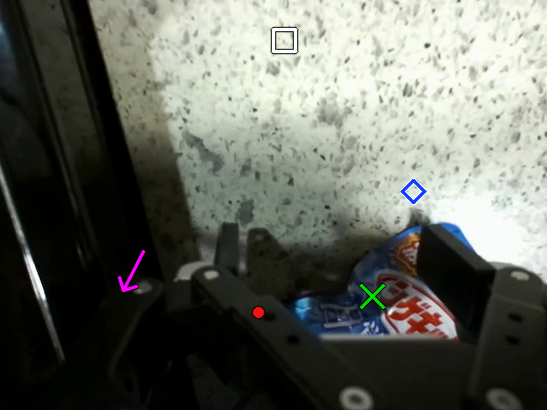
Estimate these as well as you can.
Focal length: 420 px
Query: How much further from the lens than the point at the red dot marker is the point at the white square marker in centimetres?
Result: 8.0 cm
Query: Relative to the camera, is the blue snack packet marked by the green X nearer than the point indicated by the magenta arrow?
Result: no
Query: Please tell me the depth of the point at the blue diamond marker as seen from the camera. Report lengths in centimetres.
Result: 19.4 cm
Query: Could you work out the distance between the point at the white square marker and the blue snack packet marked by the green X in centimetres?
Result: 11.7 cm
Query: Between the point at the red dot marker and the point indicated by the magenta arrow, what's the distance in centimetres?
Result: 3.9 cm
